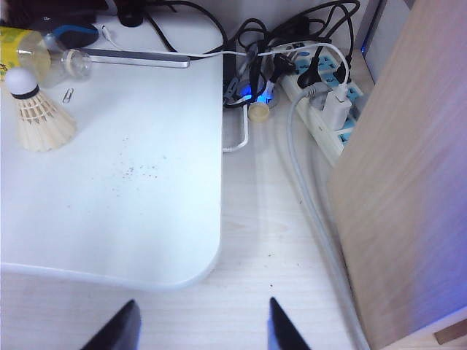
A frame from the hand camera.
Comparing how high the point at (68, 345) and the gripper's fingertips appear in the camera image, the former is lower.
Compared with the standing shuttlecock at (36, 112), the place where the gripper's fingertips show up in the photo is lower.
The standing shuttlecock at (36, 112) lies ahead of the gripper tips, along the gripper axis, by 245 millimetres.
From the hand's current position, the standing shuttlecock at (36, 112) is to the left.
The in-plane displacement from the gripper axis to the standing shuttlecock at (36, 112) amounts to 195 millimetres to the left and 38 millimetres down.
